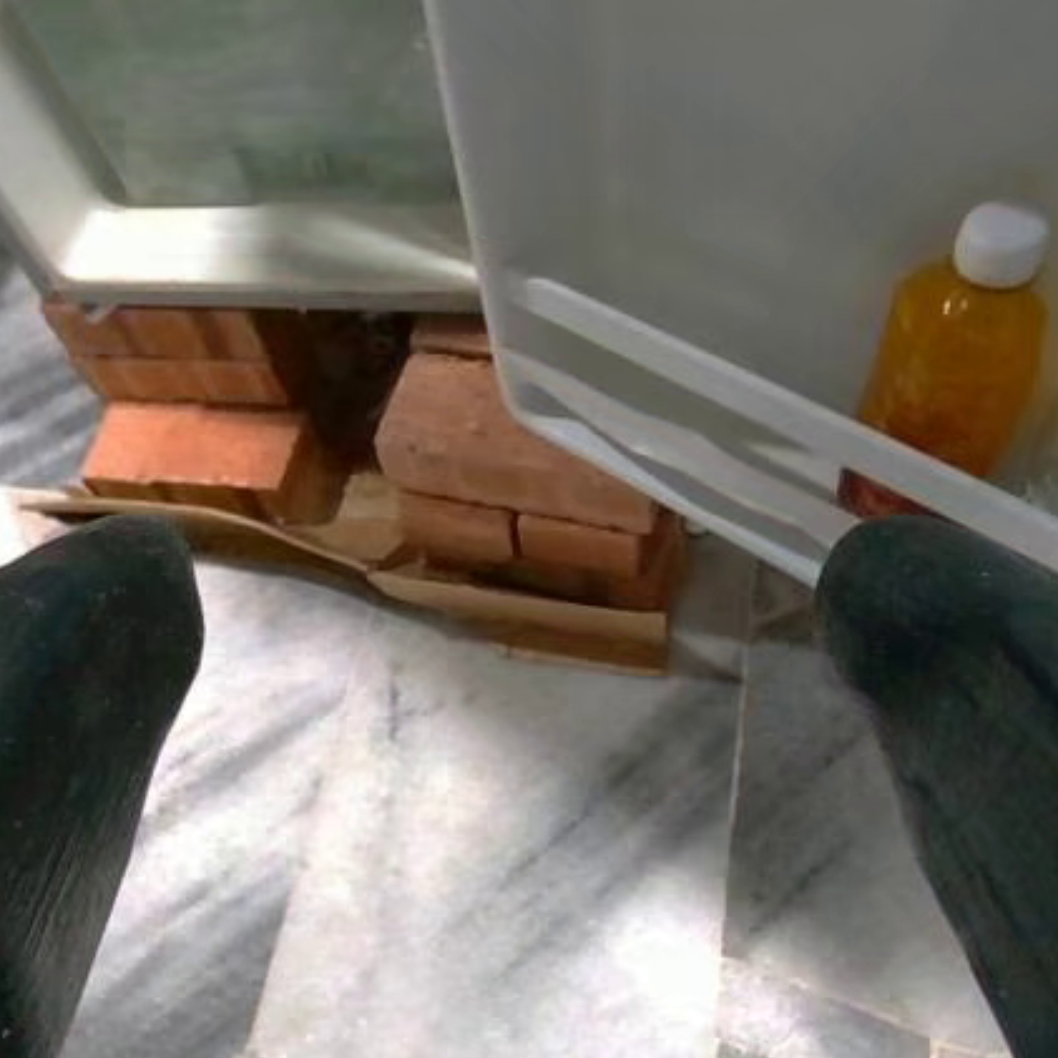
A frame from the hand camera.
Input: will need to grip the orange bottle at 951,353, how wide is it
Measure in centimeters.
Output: 5.6 cm
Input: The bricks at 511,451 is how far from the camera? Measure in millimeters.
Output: 724 mm
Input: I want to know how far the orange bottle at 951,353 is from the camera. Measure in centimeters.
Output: 39.5 cm
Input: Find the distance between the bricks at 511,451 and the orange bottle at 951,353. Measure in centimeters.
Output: 36.4 cm
